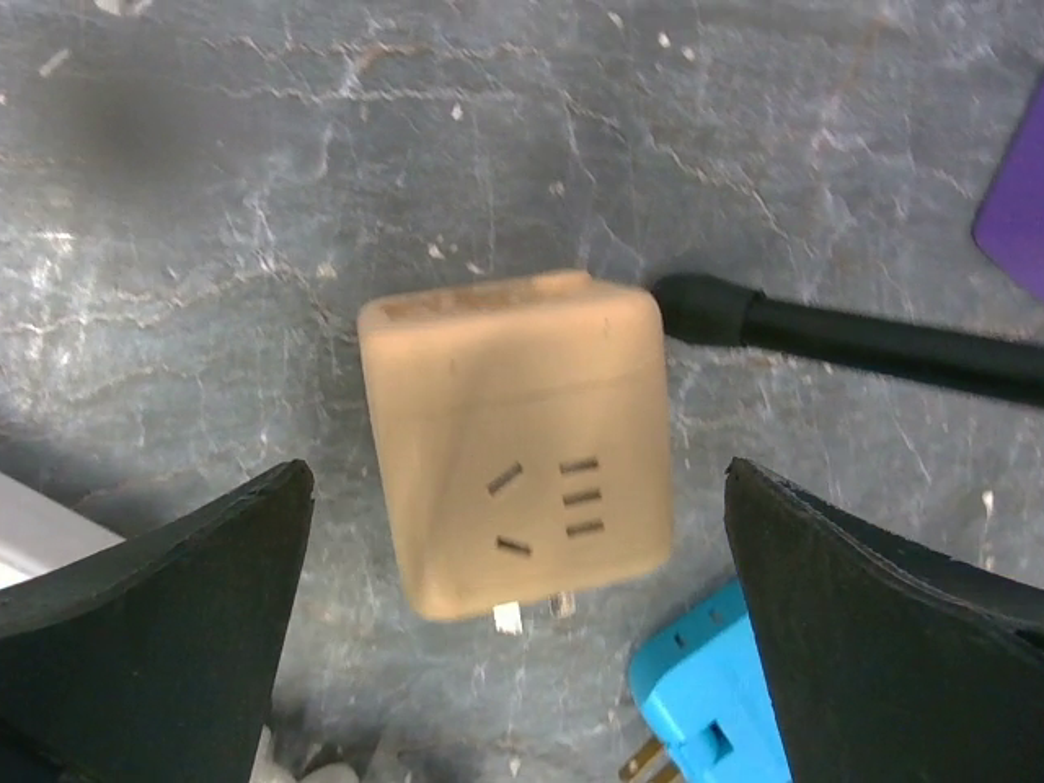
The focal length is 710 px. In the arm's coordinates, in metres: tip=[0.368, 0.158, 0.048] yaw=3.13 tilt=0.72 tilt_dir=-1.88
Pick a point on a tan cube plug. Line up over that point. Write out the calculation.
Tan cube plug: at (517, 444)
Spot straight below the gripper: (517, 475)
Error right in the picture ≈ -0.005 m
Error up in the picture ≈ 0.012 m
Picture right, in the arm's axes = (cos(yaw), sin(yaw)) = (cos(3.13), sin(3.13)) = (-1.000, 0.012)
Picture up, in the arm's axes = (-sin(yaw), cos(yaw)) = (-0.012, -1.000)
Move = error right × picture right + error up × picture up = -0.005 × (-1.000, 0.012) + 0.012 × (-0.012, -1.000) = (0.005, -0.012) m
Goal = tip + move = (0.368, 0.158) + (0.005, -0.012) = (0.373, 0.146) m
Distance to move = √(0.005² + (-0.012)²) = 0.013 m
Already lined up (within 0.02 m)? 0.013 < 0.02, so yes
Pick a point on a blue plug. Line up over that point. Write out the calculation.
Blue plug: at (700, 702)
Spot straight below the gripper: (517, 475)
Error right in the picture ≈ 0.061 m
Error up in the picture ≈ -0.082 m
Picture right, in the arm's axes = (cos(yaw), sin(yaw)) = (cos(3.13), sin(3.13)) = (-1.000, 0.012)
Picture up, in the arm's axes = (-sin(yaw), cos(yaw)) = (-0.012, -1.000)
Move = error right × picture right + error up × picture up = 0.061 × (-1.000, 0.012) + (-0.082) × (-0.012, -1.000) = (-0.060, 0.083) m
Goal = tip + move = (0.368, 0.158) + (-0.060, 0.083) = (0.308, 0.241) m
Distance to move = √((-0.060)² + 0.083²) = 0.102 m
Already lined up (within 0.02 m)? 0.102 ≥ 0.02, so no
